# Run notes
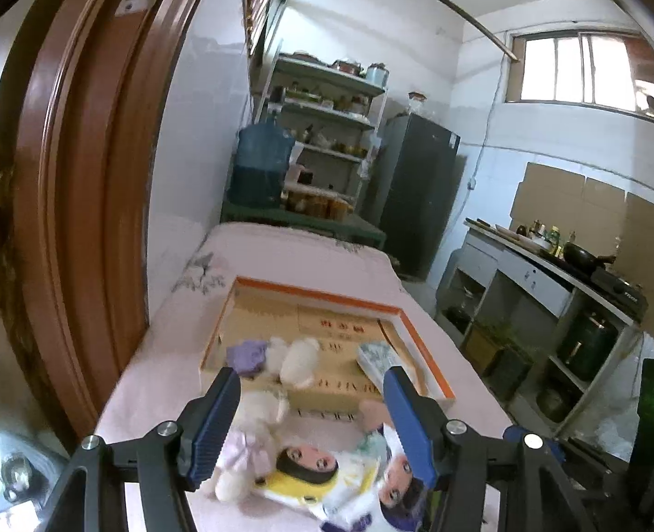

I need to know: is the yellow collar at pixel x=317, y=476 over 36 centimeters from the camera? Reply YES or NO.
NO

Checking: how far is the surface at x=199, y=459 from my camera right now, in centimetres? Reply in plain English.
The surface at x=199, y=459 appears at a camera distance of 5.8 centimeters.

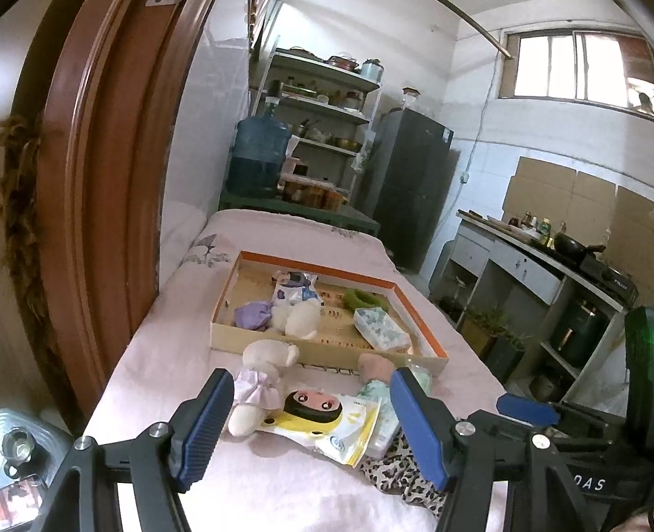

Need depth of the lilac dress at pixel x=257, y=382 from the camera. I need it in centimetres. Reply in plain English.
The lilac dress at pixel x=257, y=382 lies at roughly 20.4 centimeters from the camera.

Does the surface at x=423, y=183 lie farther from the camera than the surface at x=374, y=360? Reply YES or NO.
YES

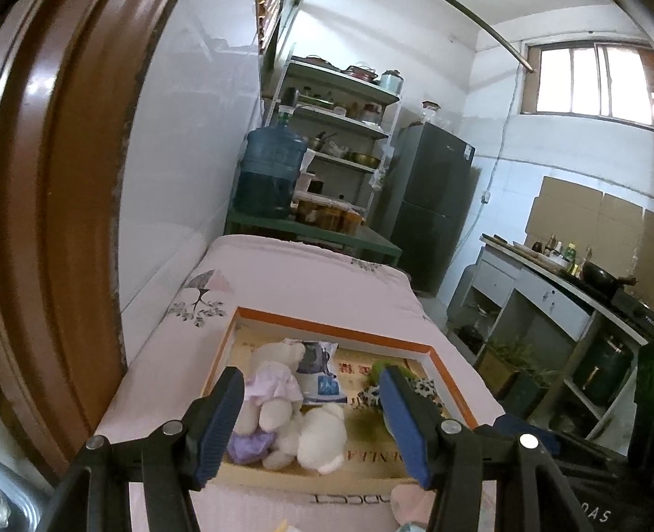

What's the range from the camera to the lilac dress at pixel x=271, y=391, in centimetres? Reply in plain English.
The lilac dress at pixel x=271, y=391 has a depth from the camera of 19.8 centimeters.

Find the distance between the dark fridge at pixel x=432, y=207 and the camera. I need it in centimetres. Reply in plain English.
Measured from the camera, the dark fridge at pixel x=432, y=207 is 230.1 centimeters away.

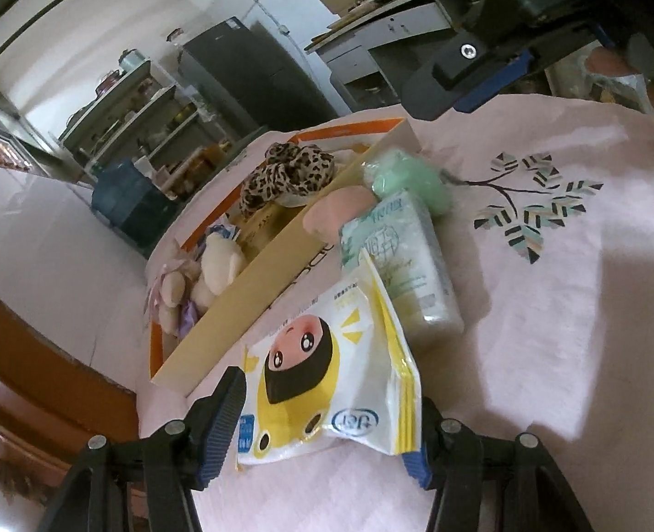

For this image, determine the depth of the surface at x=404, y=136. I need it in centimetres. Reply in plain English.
Along the camera's viewing axis, the surface at x=404, y=136 is 21.6 centimeters out.

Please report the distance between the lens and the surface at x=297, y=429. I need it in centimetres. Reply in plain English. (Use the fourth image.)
The photo places the surface at x=297, y=429 at a depth of 9.5 centimeters.

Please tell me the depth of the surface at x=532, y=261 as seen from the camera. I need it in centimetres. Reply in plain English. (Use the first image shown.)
The distance from the camera to the surface at x=532, y=261 comes out to 114.0 centimeters.

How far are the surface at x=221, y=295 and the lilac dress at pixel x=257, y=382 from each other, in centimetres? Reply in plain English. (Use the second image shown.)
Going straight from the surface at x=221, y=295 to the lilac dress at pixel x=257, y=382 covers 15.5 centimeters.

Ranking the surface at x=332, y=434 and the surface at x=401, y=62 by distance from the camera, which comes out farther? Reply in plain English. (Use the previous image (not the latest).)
Of the surface at x=332, y=434 and the surface at x=401, y=62, the one farther from the camera is the surface at x=401, y=62.

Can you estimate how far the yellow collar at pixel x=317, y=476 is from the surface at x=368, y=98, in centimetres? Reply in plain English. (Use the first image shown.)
The vector from the surface at x=368, y=98 to the yellow collar at pixel x=317, y=476 has a length of 291.5 centimeters.

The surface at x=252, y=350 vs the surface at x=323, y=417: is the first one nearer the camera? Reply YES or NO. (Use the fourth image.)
NO

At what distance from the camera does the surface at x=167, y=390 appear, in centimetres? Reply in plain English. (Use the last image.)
Along the camera's viewing axis, the surface at x=167, y=390 is 21.2 centimeters out.

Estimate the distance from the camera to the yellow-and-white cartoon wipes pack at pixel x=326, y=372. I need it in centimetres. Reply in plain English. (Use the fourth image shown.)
Relative to the camera, the yellow-and-white cartoon wipes pack at pixel x=326, y=372 sits at a depth of 10.1 centimeters.

